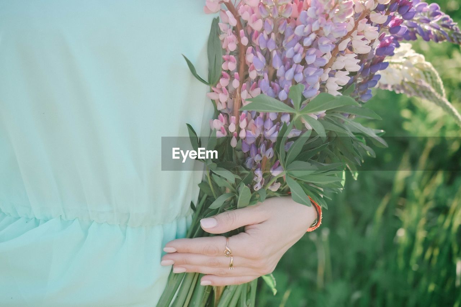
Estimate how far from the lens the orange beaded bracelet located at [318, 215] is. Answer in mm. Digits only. 651
